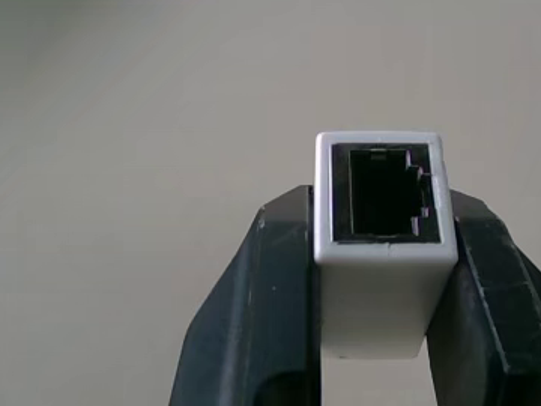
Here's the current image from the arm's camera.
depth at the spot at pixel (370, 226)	8.3 cm
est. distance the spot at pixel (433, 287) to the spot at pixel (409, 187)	1.4 cm
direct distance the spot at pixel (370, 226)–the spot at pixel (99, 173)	7.7 cm
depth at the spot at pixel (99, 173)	13.9 cm
